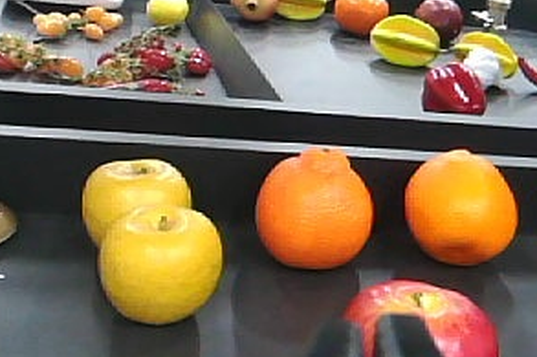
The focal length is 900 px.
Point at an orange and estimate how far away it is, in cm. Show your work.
Position in the image: (460, 204)
Opposite edges: (433, 156), (486, 261)
Size in the image = √((486 - 433)² + (261 - 156)²) = 118 px
Real size ≈ 9.7 cm
Distance from the camera = focal length × real size / size in the image = 900 × 9.7 / 118 = 74.0 cm
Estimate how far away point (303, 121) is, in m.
0.880
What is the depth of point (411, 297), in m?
0.542
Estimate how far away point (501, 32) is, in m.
1.507
